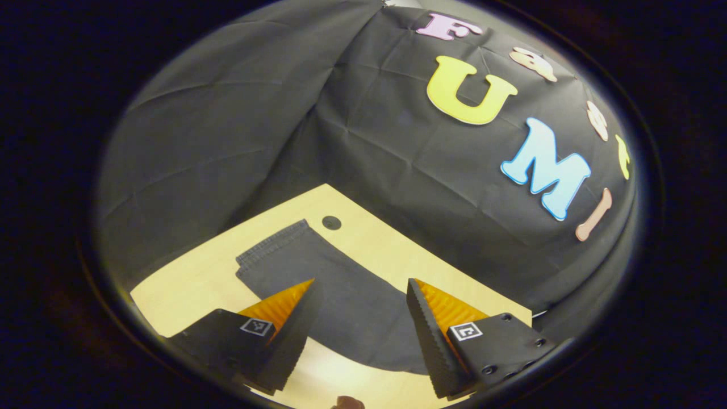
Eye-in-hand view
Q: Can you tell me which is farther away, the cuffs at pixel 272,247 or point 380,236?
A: Point 380,236
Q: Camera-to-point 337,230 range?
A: 21.7 inches
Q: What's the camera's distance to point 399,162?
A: 29.7 inches
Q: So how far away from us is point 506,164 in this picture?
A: 19.4 inches
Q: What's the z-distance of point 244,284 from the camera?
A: 11.4 inches
